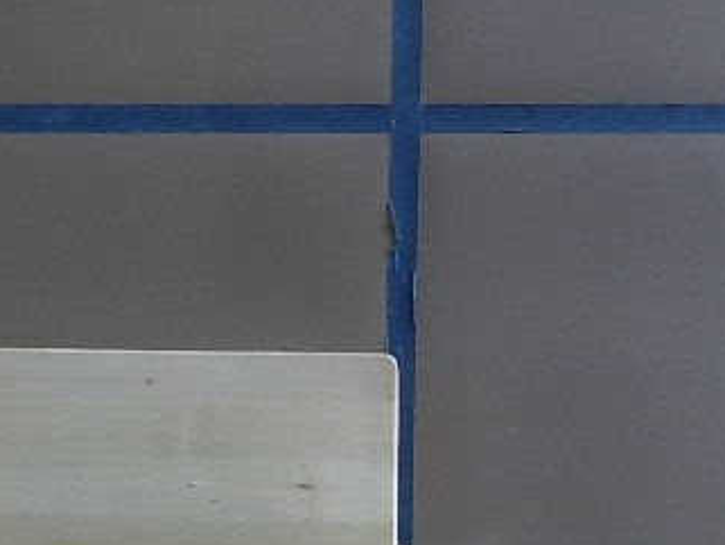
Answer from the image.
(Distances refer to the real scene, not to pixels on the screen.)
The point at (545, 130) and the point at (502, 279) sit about 5.3 cm from each other.
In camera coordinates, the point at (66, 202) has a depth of 36.7 cm.
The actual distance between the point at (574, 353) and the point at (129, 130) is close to 17.1 cm.
